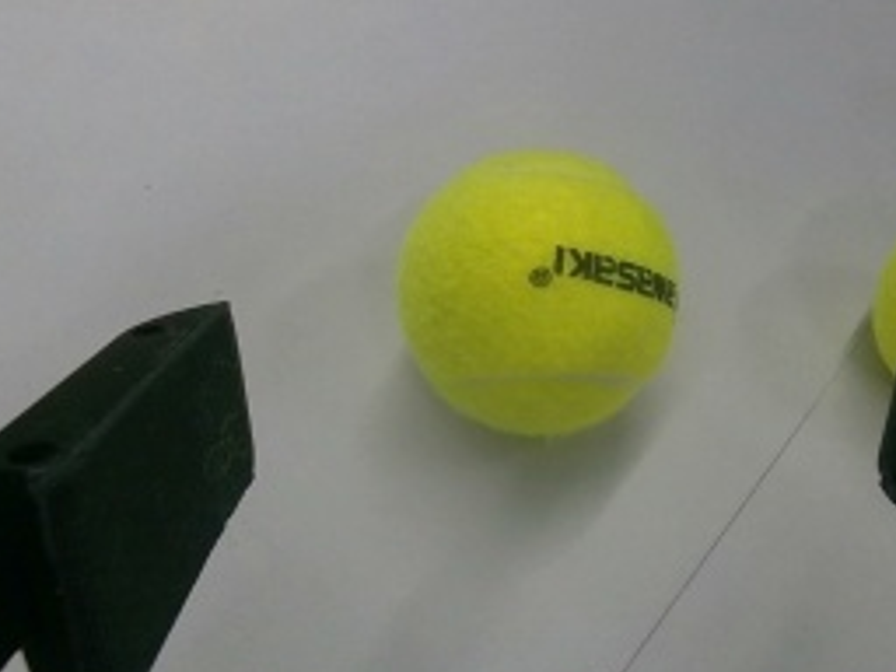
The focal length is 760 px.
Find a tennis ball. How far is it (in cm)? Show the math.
Location: (537, 260)
Opposite edges: (539, 152), (539, 435)
Apparent span = 435 - 152 = 283 px
Real span: about 6.2 cm
Depth = focal length * real span / apparent span = 760 * 6.2 / 283 = 16.7 cm
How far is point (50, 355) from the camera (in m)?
0.191
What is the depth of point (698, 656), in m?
0.178
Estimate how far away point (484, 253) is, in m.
0.153
